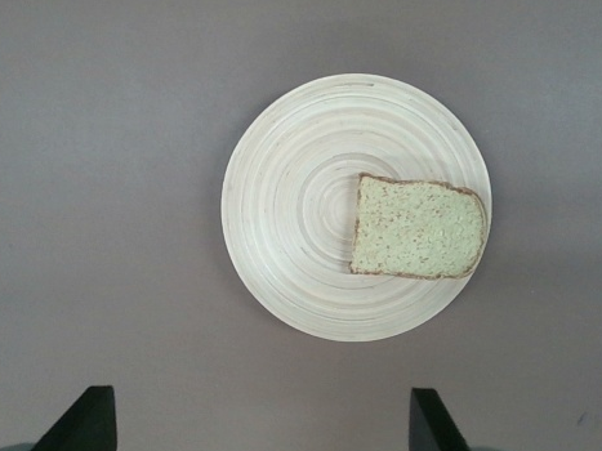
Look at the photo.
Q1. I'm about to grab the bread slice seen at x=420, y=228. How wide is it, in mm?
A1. 142 millimetres

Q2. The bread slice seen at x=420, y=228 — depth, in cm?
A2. 56.0 centimetres

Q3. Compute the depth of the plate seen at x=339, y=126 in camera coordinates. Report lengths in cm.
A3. 56.8 centimetres

